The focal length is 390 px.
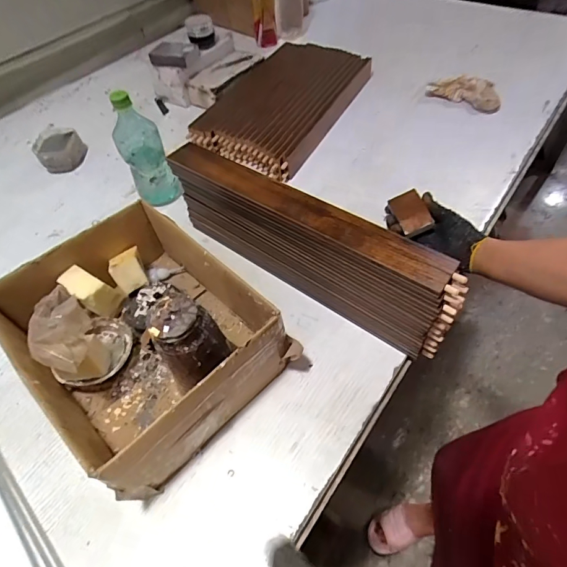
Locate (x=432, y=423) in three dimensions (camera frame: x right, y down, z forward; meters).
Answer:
(0.507, 0.474, 1.306)

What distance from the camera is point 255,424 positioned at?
505 millimetres

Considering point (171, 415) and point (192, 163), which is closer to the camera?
point (171, 415)

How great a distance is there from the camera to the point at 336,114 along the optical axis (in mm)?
970

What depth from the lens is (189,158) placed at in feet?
2.03

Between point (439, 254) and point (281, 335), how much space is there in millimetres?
212

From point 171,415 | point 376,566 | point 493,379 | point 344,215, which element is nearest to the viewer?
point 171,415

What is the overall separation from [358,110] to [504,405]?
1.10 m

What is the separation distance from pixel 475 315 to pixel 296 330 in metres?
1.21

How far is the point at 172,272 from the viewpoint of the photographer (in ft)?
2.15

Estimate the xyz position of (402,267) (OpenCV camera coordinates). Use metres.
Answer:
(0.139, -0.019, 0.452)

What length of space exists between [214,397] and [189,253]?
236 mm

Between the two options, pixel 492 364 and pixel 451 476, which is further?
pixel 492 364

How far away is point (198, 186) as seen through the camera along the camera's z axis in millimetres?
628

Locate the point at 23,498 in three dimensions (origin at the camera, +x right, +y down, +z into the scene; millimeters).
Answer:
(-303, 251, 474)

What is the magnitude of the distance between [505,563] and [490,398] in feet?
3.99

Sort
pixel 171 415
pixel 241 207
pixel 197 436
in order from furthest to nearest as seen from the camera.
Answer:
1. pixel 241 207
2. pixel 197 436
3. pixel 171 415

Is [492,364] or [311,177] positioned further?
[492,364]

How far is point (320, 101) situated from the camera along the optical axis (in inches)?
37.06

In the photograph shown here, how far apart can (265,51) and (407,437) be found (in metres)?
1.33

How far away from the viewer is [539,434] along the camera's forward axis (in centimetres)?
27.8

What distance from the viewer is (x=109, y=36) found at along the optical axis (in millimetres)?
1096

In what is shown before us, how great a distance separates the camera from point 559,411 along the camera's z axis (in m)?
0.28
